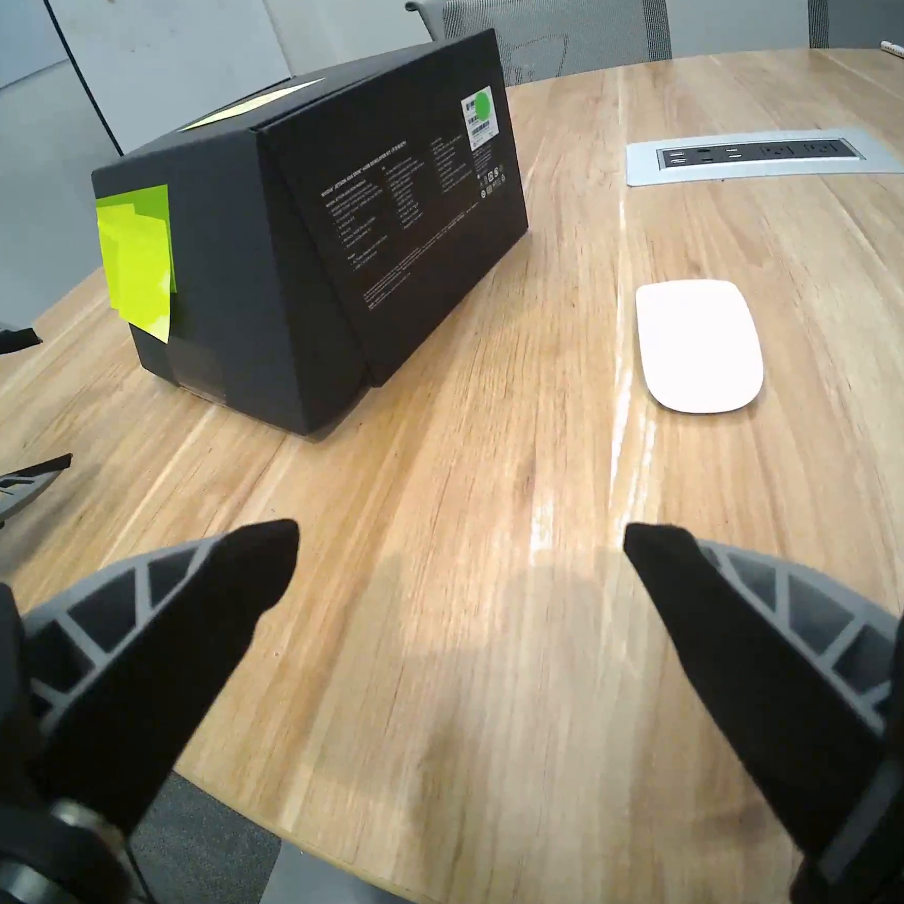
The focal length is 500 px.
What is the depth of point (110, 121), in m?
1.657
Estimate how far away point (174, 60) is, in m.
1.876
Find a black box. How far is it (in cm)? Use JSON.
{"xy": [339, 212], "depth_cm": 25.1}
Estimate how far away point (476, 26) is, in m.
0.962
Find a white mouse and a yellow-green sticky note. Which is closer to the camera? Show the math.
White mouse: pixel (701, 358), depth: about 24.4 cm
Yellow-green sticky note: pixel (132, 219), depth: about 30.0 cm
Compare the depths: 24.4 < 30.0
Answer: white mouse
